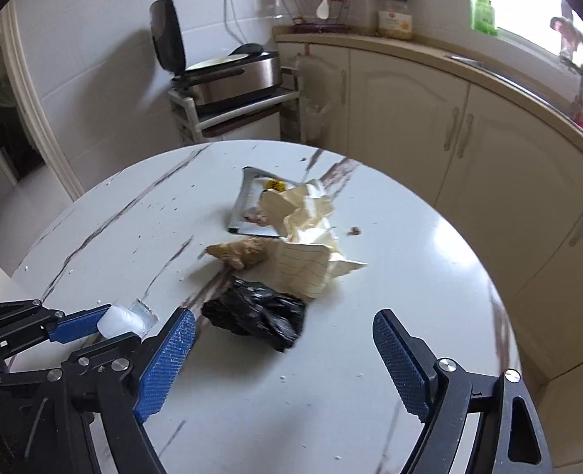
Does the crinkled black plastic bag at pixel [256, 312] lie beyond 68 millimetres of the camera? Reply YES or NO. YES
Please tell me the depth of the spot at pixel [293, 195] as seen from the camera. 179 millimetres
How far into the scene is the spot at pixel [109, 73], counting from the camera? 586 millimetres
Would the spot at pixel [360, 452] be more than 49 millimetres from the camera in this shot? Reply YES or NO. YES
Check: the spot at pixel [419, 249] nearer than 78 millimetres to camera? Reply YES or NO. NO
